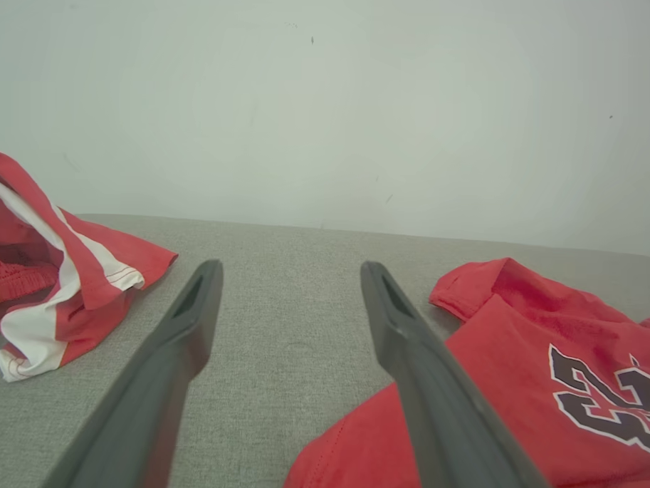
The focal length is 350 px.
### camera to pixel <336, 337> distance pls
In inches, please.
Around 11.3 inches

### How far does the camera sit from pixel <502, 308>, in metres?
Around 0.291 metres

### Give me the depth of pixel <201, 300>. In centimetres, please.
Around 8.7 centimetres

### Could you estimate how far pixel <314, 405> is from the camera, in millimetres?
Around 228 millimetres

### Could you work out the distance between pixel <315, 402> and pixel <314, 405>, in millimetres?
Around 2 millimetres

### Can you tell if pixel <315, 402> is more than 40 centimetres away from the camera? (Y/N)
N

